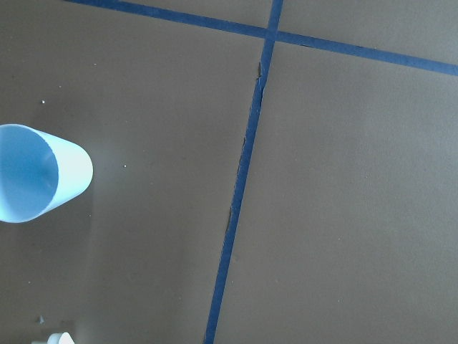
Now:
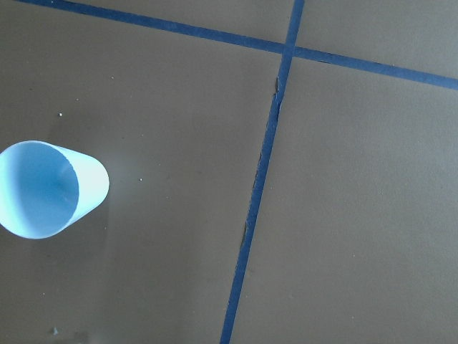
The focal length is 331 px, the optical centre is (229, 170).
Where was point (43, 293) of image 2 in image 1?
[28, 282]
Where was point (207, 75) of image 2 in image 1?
[189, 60]
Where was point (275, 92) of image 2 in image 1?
[258, 76]
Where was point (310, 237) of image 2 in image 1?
[295, 221]
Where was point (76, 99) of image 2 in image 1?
[59, 86]
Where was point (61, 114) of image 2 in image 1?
[43, 101]
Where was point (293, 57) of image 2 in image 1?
[276, 42]
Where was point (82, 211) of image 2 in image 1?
[64, 196]
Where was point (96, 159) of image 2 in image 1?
[79, 146]
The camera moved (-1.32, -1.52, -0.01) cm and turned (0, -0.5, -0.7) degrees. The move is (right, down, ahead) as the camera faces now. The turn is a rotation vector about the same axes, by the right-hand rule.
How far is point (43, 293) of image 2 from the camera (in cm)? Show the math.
Same point in image 1: (28, 282)
Lens distortion: small
Corrected for the turn = (28, 282) rotated by (0, 0.5, 0.7) degrees = (31, 279)
Disparity in y = 279 - 293 = -14 px
Pixels from centre = 279 - 170 = 109 px
Depth = (focal length · move down - pixels from centre · move ahead) / disparity = (331 · (-1.52) - 109 · (-0.01)) / (-14) = (-503.12 - (-1.09)) / (-14) = -502.03 / (-14) = 35.9 cm
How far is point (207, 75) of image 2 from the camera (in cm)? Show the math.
Same point in image 1: (189, 60)
Lens distortion: small
Corrected for the turn = (189, 60) rotated by (0, 0.5, 0.7) degrees = (193, 60)
Disparity in y = 60 - 75 = -15 px
Pixels from centre = 60 - 170 = -110 px
Depth = (focal length · move down - pixels from centre · move ahead) / disparity = (331 · (-1.52) - (-110) · (-0.01)) / (-15) = (-503.12 - 1.1) / (-15) = -504.22 / (-15) = 33.6 cm
